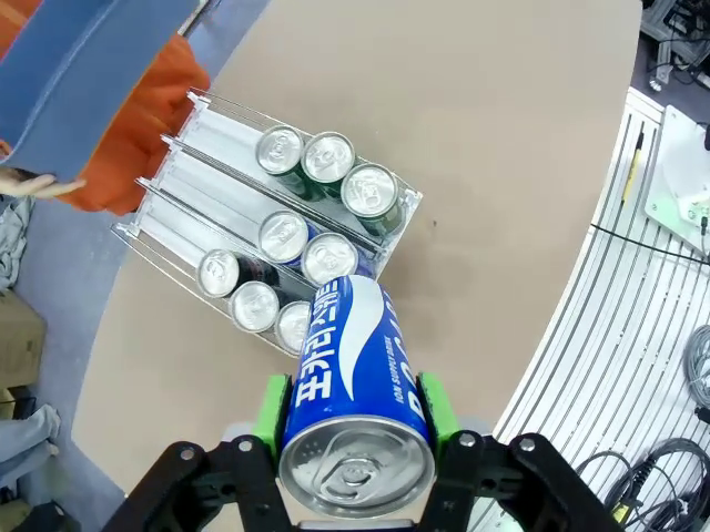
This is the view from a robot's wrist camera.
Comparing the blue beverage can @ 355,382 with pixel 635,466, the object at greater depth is pixel 635,466.
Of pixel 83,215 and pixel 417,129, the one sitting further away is pixel 83,215.
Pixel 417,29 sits 20.4 inches from the camera.
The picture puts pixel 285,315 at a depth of 15.0 inches.
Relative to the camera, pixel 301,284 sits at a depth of 19.6 inches.
